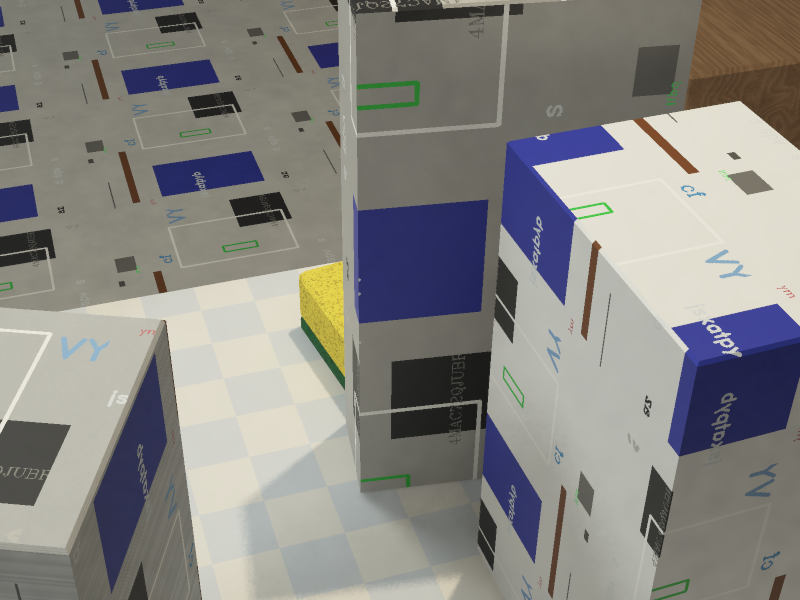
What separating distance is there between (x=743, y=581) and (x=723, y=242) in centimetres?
8.5

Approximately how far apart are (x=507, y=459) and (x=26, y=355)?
17.1cm

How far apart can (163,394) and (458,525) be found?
0.638ft

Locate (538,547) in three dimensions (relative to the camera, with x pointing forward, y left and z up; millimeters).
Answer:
(359, -40, -72)

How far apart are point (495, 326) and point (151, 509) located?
137mm

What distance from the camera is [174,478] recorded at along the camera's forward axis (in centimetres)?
26.6

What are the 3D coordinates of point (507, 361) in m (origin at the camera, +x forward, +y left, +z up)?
(0.353, -0.031, -0.018)

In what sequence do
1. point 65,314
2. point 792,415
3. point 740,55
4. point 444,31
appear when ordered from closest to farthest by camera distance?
point 65,314 → point 792,415 → point 444,31 → point 740,55

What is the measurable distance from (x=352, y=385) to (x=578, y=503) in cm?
12.3

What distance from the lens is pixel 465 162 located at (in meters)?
0.361

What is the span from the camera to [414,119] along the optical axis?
0.349 m

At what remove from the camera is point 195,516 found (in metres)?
0.427

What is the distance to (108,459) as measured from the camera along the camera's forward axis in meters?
0.218

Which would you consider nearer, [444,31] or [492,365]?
[444,31]

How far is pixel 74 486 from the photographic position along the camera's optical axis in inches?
8.34

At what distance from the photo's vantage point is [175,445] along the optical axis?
26.5 centimetres

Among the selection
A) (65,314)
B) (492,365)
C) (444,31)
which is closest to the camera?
(65,314)

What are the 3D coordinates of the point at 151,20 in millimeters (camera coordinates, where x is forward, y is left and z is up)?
(2671, 534, 601)

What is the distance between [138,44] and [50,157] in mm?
467

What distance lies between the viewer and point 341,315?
47.1 centimetres

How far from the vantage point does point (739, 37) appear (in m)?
1.194

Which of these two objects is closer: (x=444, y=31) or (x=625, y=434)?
(x=625, y=434)
